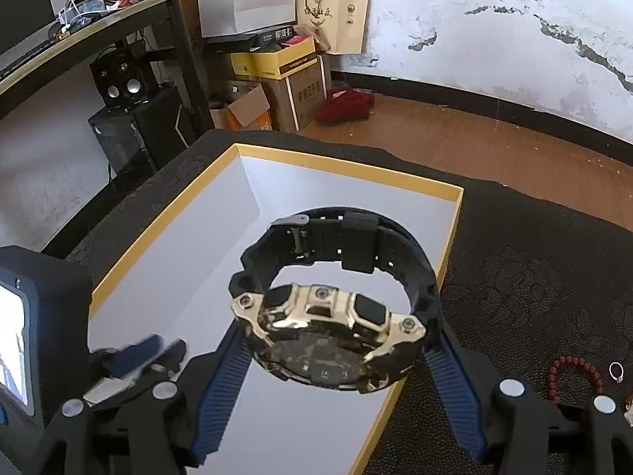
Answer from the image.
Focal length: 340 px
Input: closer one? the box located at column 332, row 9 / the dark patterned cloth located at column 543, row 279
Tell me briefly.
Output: The dark patterned cloth is nearer.
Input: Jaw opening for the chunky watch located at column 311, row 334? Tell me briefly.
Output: Maybe 6.7 cm.
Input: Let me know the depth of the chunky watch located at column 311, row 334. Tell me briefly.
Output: Somewhere near 8.7 cm.
